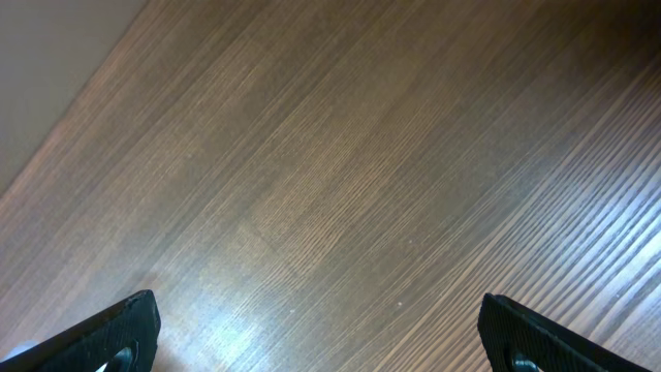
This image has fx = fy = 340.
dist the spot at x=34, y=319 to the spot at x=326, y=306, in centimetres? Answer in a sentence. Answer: The distance separating the spot at x=34, y=319 and the spot at x=326, y=306 is roughly 38.5 cm.
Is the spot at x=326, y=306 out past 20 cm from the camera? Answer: yes
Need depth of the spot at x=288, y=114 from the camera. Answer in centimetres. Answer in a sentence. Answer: From the viewpoint of this photo, the spot at x=288, y=114 is 39.4 cm away.
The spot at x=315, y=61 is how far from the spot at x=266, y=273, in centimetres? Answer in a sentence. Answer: The distance separating the spot at x=266, y=273 and the spot at x=315, y=61 is roughly 25.3 cm.
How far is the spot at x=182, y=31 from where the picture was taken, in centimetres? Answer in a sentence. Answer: The depth of the spot at x=182, y=31 is 42.3 cm.
